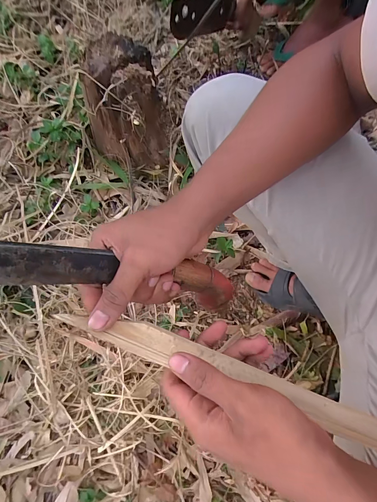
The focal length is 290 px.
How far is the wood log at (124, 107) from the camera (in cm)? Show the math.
Endpoints: (108, 31), (137, 166)
Real size ≈ 27.7 cm
Size in pixels = sqrt((137 - 108)^2 + (166 - 31)^2) = 138 px
Depth = focal length * real size / size in pixels = 290 * 27.7 / 138 = 58.2 cm
